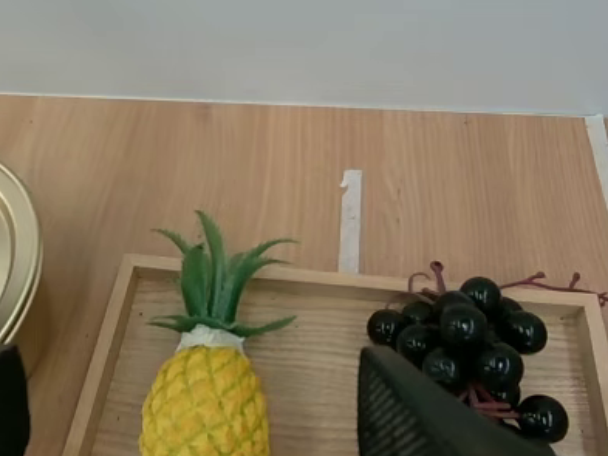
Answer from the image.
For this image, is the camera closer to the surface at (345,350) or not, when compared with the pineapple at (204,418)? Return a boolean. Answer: false
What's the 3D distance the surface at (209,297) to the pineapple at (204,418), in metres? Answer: 0.061 metres
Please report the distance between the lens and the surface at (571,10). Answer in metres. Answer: 0.357 metres
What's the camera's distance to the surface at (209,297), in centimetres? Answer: 28.8 centimetres
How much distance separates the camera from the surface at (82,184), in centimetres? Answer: 40.1 centimetres
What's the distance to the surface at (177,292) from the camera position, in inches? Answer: 13.6 inches
